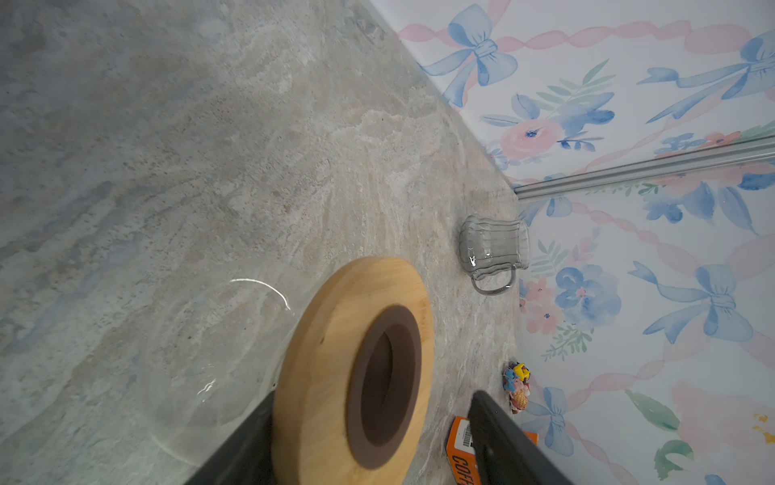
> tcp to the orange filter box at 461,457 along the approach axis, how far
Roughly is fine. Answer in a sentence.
Depth-wise, along the approach, the orange filter box at 461,457 lies in front of the fingers by 15 centimetres.
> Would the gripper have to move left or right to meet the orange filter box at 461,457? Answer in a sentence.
From the hand's current position, the orange filter box at 461,457 is to the right.
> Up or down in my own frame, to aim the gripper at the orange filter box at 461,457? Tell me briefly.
Go down.
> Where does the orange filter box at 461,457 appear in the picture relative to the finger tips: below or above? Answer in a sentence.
In the picture, the orange filter box at 461,457 is below the finger tips.
